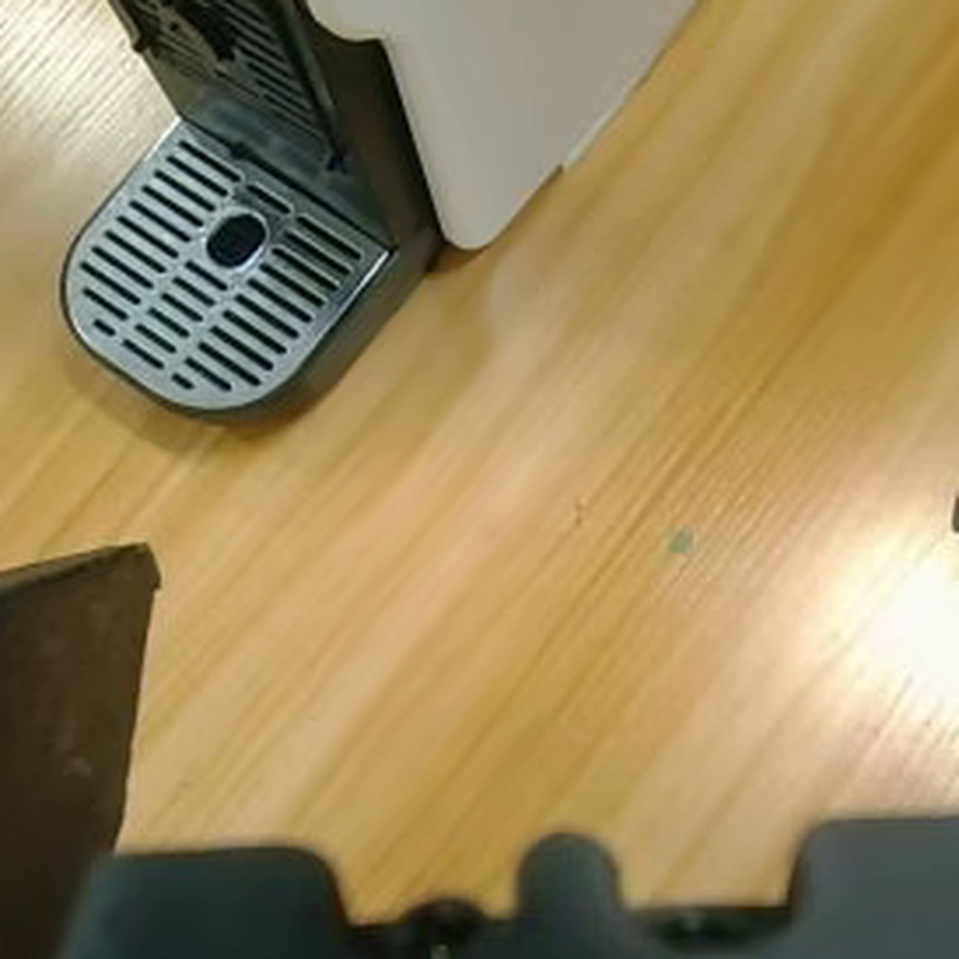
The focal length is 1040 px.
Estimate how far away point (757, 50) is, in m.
0.339
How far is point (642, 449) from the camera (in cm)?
31.1
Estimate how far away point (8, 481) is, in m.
0.322
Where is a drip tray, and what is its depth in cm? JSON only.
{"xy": [225, 292], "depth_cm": 30.3}
